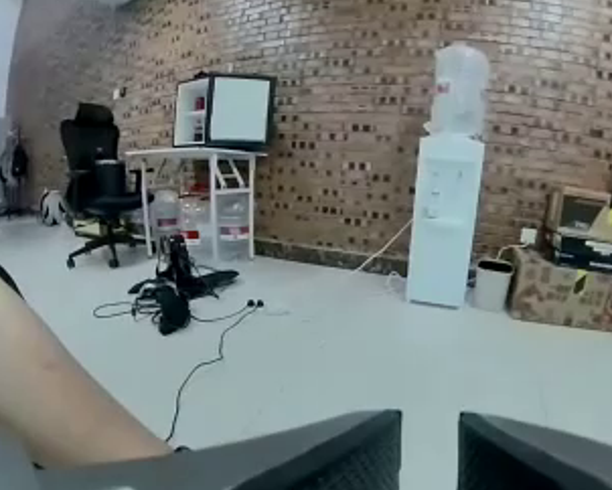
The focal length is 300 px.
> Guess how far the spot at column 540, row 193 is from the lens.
Approximately 135 centimetres
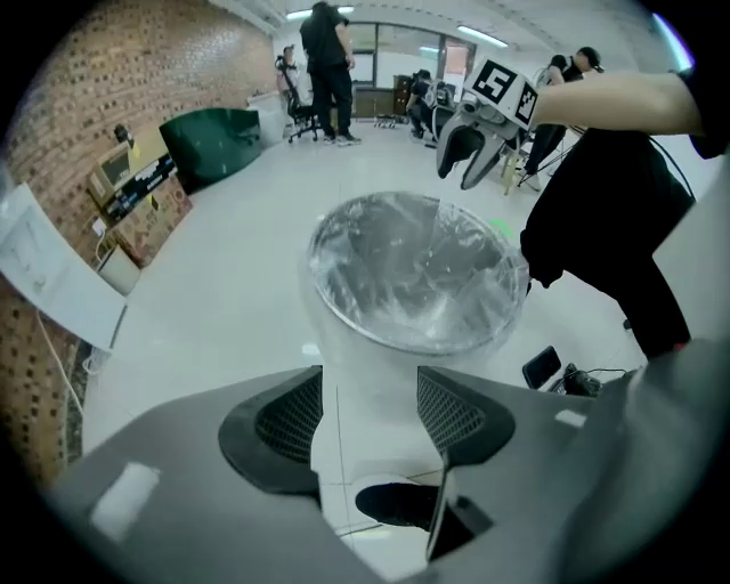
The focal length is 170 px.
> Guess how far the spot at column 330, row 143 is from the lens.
Approximately 146 centimetres
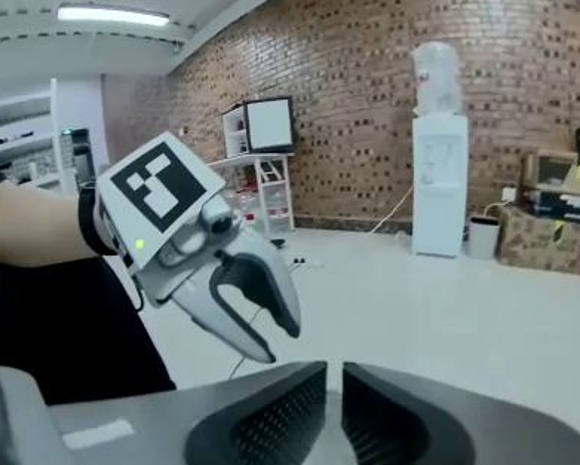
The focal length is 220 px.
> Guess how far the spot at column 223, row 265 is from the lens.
Approximately 21 centimetres
